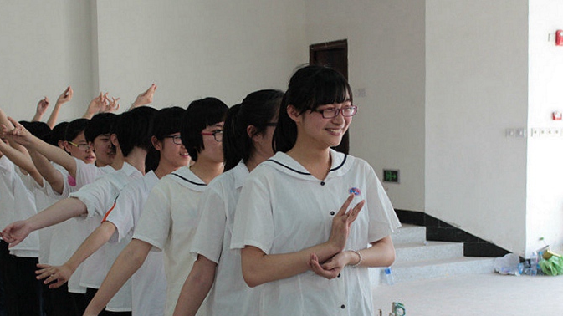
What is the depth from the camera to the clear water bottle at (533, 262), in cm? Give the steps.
Edges: (533, 252), (532, 275)
Physical span across the line of sight ≈ 25.3 cm
Span in the image = √((533 − 532)² + (275 − 252)²) = 23 px
Focal length ≈ 730 px
Distance = focal length × physical span / span in the image = 730 × 25.3 / 23 = 803.0 cm
